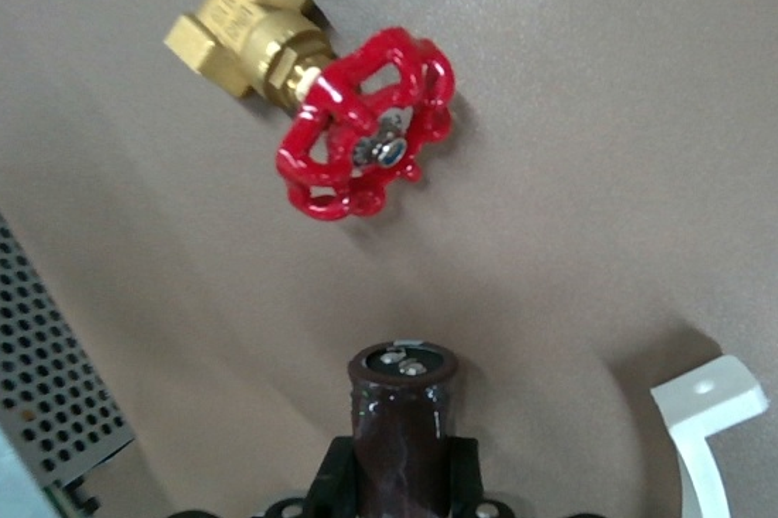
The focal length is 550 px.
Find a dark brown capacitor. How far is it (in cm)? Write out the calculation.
Location: (403, 459)
Edges: (357, 461), (446, 461)
Apparent span = 446 - 357 = 89 px
Real span ~ 2.4 cm
Distance from the camera = focal length * real span / apparent span = 550 * 2.4 / 89 = 14.8 cm
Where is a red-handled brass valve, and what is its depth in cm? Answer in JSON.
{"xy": [350, 119], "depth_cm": 11.7}
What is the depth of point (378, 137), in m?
0.128
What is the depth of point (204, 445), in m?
0.190
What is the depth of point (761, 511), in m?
0.168
